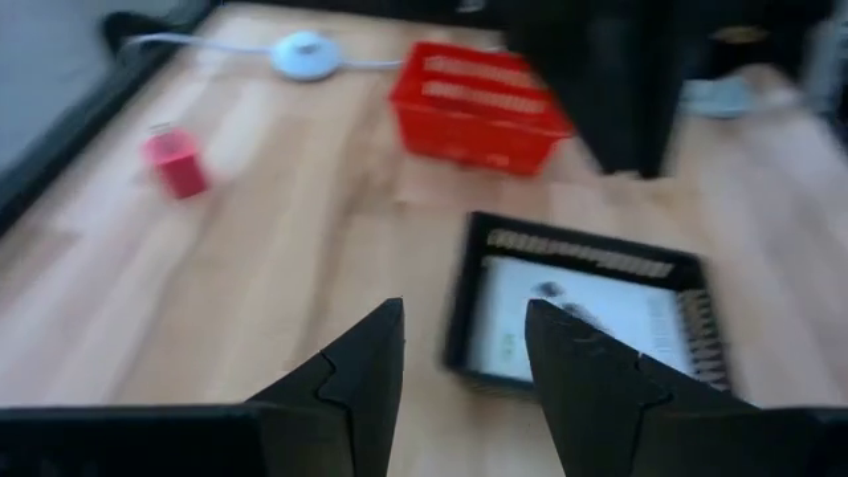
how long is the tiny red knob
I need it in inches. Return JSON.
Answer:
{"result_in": 2.0}
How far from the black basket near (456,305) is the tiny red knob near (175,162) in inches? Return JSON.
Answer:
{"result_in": 9.4}
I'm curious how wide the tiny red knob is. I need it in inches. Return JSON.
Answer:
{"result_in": 1.3}
